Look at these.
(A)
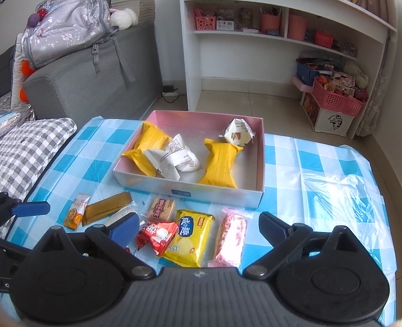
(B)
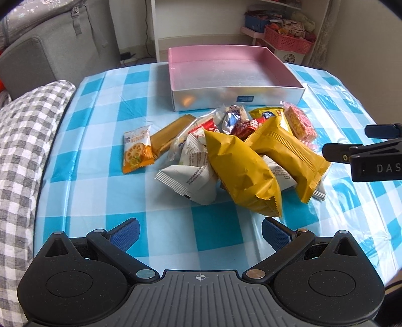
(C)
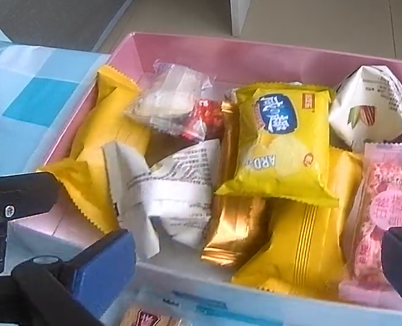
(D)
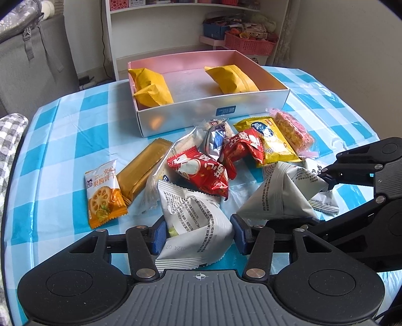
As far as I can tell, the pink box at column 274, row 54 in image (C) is 35 centimeters from the camera.
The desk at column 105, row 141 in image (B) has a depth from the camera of 28 centimeters.
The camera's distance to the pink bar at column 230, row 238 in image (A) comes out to 24 centimeters.
